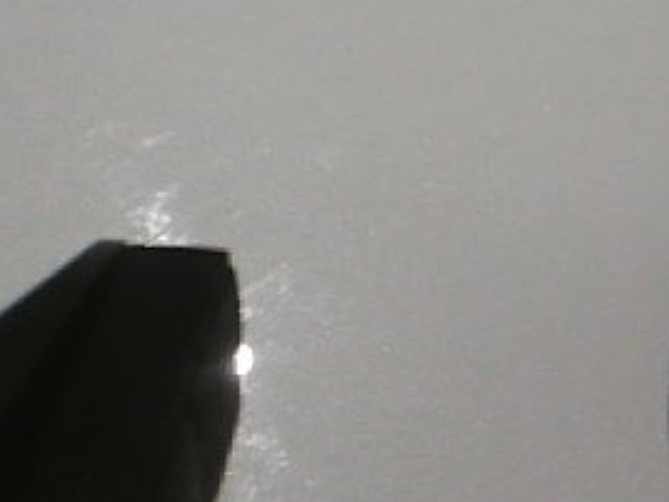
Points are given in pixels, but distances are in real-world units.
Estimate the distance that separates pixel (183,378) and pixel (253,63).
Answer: 16.4 inches
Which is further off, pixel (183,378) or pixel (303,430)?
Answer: pixel (303,430)
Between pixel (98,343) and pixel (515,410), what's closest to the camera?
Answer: pixel (98,343)
